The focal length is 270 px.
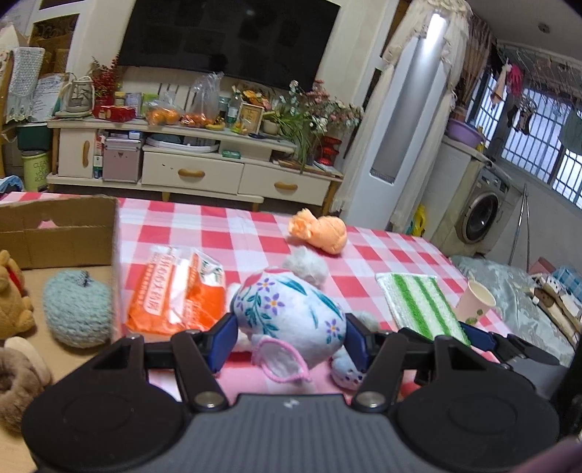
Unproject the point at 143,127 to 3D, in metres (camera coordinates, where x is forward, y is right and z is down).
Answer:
(1.071, -0.680, -0.516)

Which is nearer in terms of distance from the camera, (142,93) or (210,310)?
(210,310)

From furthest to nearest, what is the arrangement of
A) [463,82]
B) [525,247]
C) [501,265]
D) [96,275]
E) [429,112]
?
[525,247] > [463,82] > [429,112] > [501,265] > [96,275]

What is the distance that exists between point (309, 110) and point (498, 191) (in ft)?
4.996

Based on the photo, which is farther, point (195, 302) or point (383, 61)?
point (383, 61)

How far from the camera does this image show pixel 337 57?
1383 millimetres

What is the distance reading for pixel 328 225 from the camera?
0.468 metres

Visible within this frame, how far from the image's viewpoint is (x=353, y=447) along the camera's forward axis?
43mm

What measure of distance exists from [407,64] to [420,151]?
508 mm

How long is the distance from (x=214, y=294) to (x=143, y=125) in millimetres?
1168

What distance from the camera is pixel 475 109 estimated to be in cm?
176.0

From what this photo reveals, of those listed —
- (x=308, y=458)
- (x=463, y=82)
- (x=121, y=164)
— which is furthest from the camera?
(x=463, y=82)

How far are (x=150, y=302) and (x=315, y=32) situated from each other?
1.606 metres

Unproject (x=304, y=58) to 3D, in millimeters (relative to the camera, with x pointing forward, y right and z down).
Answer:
(1306, 74, -1002)

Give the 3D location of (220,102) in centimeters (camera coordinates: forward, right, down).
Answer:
(131.9, -37.5, -72.6)

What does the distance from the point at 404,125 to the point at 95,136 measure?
1.579 m

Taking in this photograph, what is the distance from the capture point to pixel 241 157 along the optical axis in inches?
52.23

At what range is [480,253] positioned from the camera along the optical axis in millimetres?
2011

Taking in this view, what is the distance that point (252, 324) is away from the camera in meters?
0.117

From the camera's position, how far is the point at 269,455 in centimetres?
4.2

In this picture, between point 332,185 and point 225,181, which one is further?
point 332,185

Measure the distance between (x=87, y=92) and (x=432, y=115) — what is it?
5.998 ft

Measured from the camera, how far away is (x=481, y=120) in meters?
1.833
